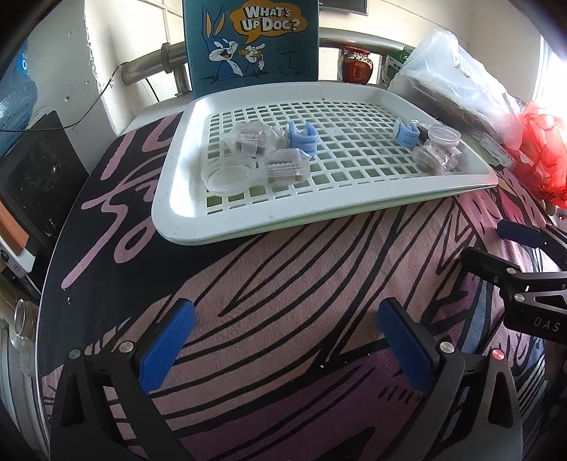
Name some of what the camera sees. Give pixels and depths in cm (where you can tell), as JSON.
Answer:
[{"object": "white slotted tray", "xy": [247, 227], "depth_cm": 10.0}, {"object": "blue clip", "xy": [301, 136], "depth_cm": 16.2}, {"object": "teal cartoon tote bag", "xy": [251, 42]}, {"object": "clear round dish", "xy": [228, 175]}]

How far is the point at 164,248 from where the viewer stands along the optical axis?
136 mm

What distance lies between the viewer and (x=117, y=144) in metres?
0.250

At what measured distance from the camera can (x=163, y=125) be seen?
25.9 cm

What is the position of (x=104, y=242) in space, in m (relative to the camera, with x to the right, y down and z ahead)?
(-0.154, 0.004, 0.139)

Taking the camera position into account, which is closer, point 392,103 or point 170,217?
point 170,217

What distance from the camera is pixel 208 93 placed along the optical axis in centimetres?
33.6

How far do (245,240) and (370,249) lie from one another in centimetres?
8.1

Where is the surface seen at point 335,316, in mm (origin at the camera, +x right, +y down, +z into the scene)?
(27, 42, 110)

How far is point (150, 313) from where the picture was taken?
0.355 feet

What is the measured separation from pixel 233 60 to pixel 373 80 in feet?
1.247

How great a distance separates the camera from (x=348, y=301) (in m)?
0.114

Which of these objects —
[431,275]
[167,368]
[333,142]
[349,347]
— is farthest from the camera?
[333,142]

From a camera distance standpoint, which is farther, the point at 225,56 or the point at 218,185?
the point at 225,56

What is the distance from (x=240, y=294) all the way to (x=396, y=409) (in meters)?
0.109

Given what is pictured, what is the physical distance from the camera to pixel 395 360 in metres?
0.092

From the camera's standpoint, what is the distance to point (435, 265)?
0.125m

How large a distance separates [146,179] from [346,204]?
0.193 meters
